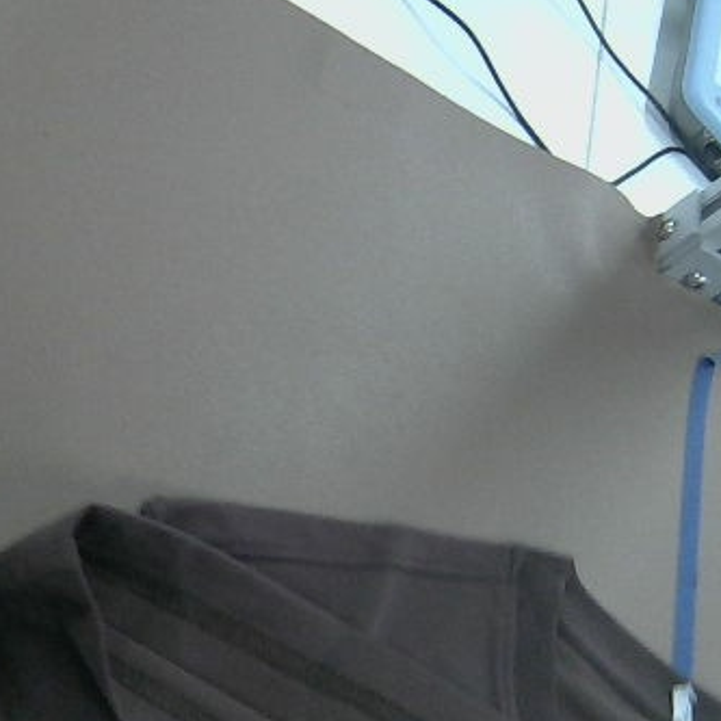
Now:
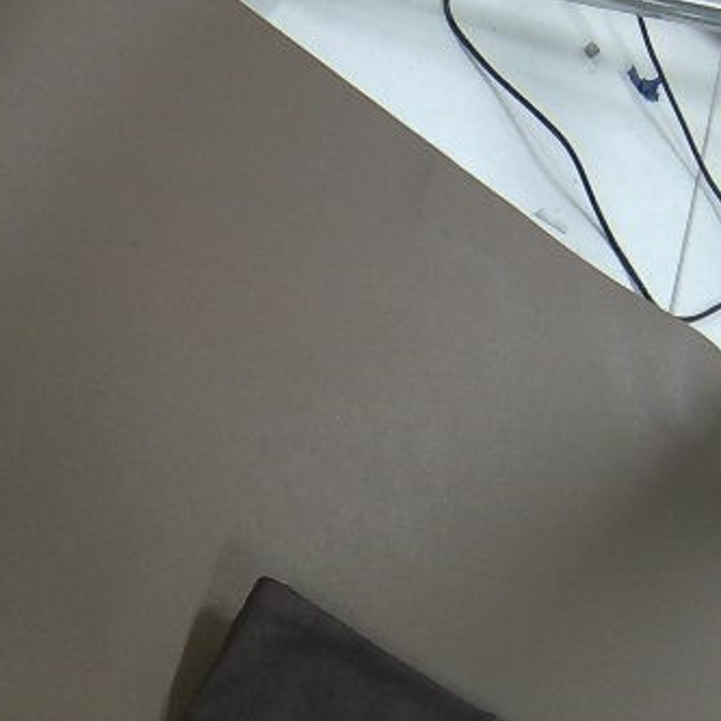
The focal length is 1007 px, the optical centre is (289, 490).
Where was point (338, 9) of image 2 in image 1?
out of view
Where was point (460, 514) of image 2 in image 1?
[386, 361]
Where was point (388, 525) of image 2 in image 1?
[319, 375]
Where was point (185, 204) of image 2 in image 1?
[89, 92]
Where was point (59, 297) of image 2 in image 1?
out of view
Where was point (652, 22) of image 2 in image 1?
out of view
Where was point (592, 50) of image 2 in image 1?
out of view
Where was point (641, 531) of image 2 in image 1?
[562, 366]
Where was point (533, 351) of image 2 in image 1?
[442, 208]
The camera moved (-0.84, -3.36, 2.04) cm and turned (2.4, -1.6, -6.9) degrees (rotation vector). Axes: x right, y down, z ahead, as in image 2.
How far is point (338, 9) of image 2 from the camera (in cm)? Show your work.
Same point in image 1: out of view, so can't triangulate
Estimated depth ~ 54.0 cm
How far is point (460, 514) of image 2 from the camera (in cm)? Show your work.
Same point in image 1: (386, 361)
Lens distortion: small
With the camera's turn undone = (386, 361) rotated by (-2.4, 1.6, 6.9) degrees = (426, 417)
Parallax in y = 417 - 514 = -97 px
Pixels from centre = 417 - 490 = -73 px
Depth = (focal length * move down - pixels from centre * move ahead) / parallax = (1007 * (-3.36) - (-73) * 2.04) / (-97) = (-3383.52 - (-148.92)) / (-97) = -3234.6 / (-97) = 33.3 cm
